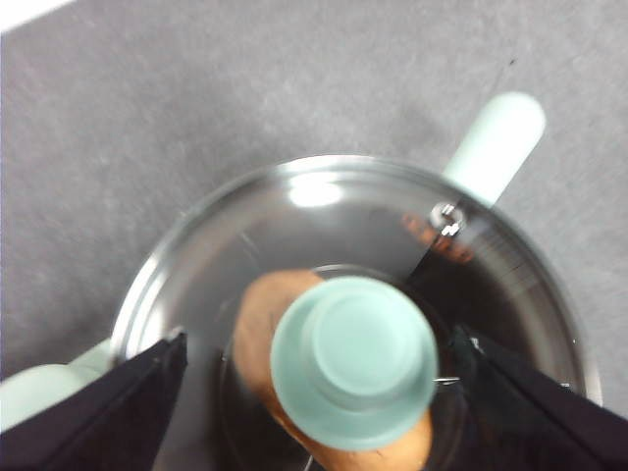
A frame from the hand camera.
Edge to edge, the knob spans 47 mm.
